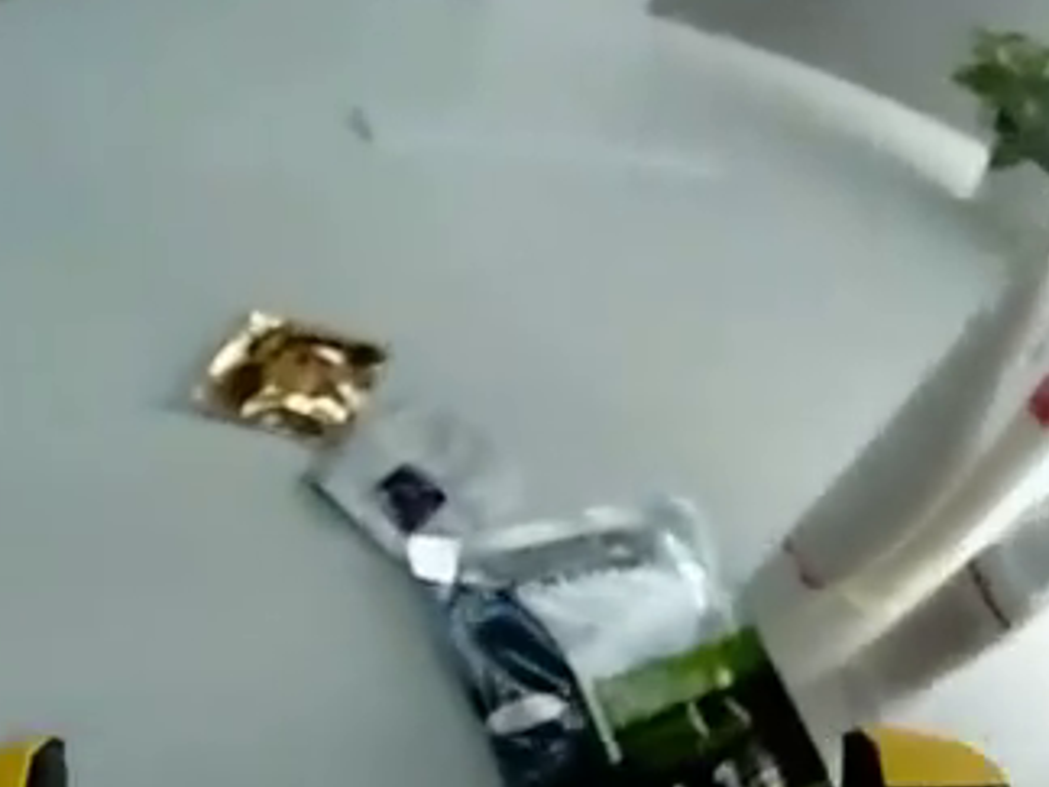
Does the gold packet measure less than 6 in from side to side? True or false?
true
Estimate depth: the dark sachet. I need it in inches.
7.6
